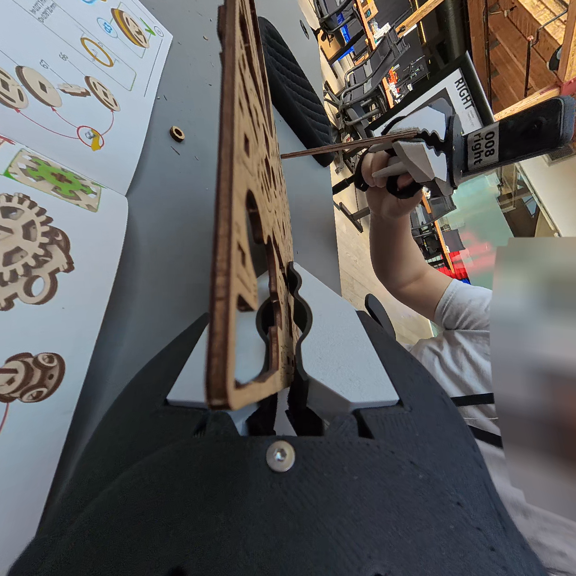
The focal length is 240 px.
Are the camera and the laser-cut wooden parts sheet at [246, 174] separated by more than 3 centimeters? yes
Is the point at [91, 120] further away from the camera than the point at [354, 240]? no
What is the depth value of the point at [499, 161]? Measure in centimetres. 25.4
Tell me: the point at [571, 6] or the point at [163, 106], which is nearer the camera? point at [163, 106]
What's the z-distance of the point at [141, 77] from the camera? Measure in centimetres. 14.9
